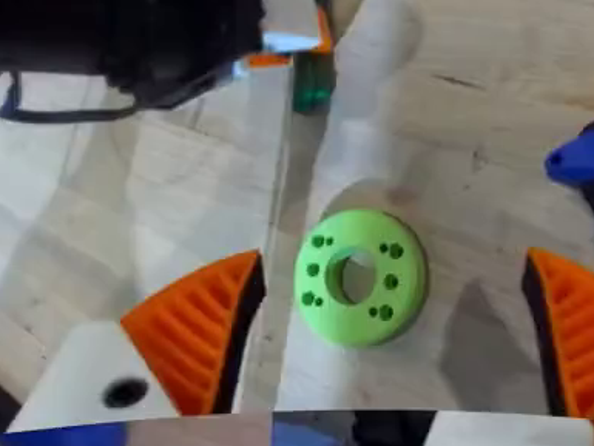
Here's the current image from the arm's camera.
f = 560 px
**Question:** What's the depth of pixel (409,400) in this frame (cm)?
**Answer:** ~34.2 centimeters

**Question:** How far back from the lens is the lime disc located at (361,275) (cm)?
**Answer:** ~36.8 centimeters

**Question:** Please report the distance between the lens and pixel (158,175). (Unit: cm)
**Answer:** ~49.8 centimeters

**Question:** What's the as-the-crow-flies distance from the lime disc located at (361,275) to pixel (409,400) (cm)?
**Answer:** ~8.4 centimeters

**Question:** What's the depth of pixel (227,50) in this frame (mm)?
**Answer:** ~318 millimeters

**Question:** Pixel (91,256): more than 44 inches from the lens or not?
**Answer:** no

